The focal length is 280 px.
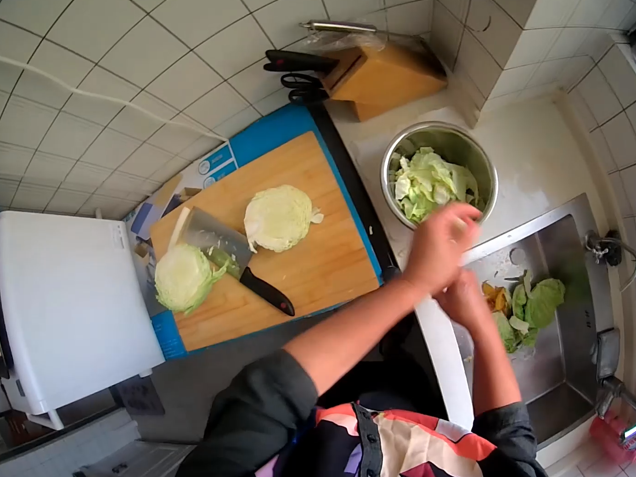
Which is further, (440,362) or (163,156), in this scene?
(163,156)

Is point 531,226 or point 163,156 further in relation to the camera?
point 163,156

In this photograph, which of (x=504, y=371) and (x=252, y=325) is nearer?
(x=504, y=371)

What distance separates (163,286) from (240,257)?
0.17 m

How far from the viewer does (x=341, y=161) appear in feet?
1.71

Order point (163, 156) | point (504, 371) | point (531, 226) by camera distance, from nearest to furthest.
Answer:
point (504, 371), point (531, 226), point (163, 156)

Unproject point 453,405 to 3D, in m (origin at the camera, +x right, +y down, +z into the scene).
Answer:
(0.281, 0.335, 0.455)

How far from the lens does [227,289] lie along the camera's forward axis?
0.54m

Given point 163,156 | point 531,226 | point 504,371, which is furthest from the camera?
point 163,156

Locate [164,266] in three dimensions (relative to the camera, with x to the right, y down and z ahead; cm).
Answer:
(-30.5, 5.2, 50.1)

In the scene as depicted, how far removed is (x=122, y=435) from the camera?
4.719ft

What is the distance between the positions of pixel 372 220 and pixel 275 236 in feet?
0.59

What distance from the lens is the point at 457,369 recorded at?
0.46 meters

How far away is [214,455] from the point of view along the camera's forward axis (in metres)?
0.19

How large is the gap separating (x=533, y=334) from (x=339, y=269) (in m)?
0.59

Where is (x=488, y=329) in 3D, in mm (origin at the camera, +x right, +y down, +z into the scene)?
(235, 120, 321)

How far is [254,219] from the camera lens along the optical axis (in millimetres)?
466

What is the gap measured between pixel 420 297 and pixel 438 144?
34.7cm

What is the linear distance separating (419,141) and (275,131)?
28.6cm

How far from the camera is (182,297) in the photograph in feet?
1.57

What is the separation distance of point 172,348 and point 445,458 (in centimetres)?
60.9

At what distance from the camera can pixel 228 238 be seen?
0.53 meters

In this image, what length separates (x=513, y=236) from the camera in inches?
17.81
